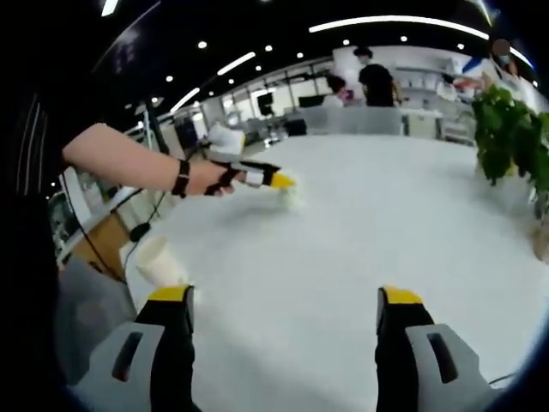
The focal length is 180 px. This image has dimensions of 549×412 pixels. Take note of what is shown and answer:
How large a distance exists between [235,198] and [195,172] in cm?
23.6

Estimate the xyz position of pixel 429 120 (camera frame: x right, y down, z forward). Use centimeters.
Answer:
(80.9, -49.3, 68.1)

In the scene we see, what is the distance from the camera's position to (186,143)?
531.8 centimetres

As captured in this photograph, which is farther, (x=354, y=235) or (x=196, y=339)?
(x=354, y=235)

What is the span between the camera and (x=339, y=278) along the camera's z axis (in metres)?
0.241

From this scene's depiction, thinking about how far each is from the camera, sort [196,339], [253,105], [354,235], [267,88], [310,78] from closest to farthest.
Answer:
[196,339], [354,235], [310,78], [267,88], [253,105]

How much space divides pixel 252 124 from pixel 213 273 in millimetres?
6007

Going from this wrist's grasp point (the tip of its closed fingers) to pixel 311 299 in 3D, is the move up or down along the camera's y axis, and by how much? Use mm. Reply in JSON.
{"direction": "down", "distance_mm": 66}

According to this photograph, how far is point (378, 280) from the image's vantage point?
8.58 inches

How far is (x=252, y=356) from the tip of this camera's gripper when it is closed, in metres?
0.138

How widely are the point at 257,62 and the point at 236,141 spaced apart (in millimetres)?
5898

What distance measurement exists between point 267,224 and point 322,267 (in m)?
0.172

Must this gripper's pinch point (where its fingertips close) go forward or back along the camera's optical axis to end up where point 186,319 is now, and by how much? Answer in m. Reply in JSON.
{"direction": "back", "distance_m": 0.054}

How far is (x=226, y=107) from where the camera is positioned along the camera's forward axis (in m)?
5.302

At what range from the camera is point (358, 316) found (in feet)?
0.601

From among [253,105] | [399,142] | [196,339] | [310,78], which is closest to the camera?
[196,339]

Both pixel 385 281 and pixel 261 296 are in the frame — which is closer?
pixel 385 281

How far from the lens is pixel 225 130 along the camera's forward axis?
12.70 inches

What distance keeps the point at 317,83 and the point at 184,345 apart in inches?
239.57

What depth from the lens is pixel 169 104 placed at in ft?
14.889

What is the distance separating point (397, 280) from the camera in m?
0.207

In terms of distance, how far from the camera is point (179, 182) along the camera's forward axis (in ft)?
0.990

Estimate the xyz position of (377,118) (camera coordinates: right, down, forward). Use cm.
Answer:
(54.5, -52.8, 86.2)

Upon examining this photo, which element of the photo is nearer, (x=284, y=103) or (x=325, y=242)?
(x=325, y=242)

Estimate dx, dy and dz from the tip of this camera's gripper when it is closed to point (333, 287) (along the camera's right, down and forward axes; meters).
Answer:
(0.057, 0.053, 0.104)

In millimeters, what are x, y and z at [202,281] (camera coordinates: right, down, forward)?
(-147, 130, 289)

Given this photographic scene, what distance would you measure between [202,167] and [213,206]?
0.772 feet
